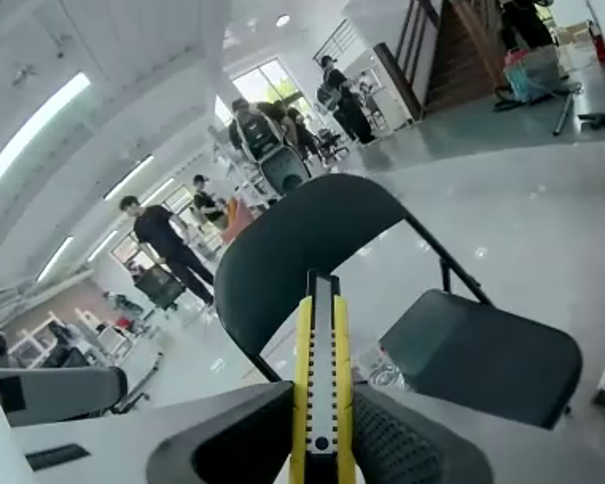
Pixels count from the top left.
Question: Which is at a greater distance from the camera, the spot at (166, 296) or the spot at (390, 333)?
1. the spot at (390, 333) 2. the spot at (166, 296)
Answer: 2.

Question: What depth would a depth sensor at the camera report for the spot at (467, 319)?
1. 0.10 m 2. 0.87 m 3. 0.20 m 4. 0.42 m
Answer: 4.

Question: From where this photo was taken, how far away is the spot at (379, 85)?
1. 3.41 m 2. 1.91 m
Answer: 1.

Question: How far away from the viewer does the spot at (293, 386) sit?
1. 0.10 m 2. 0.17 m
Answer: 1.

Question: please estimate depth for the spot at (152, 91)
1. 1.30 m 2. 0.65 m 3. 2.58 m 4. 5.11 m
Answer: 3.

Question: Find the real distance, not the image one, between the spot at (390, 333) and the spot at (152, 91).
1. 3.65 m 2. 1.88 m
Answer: 1.

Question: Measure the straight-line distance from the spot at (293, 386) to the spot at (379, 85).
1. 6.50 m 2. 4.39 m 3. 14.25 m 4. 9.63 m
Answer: 2.

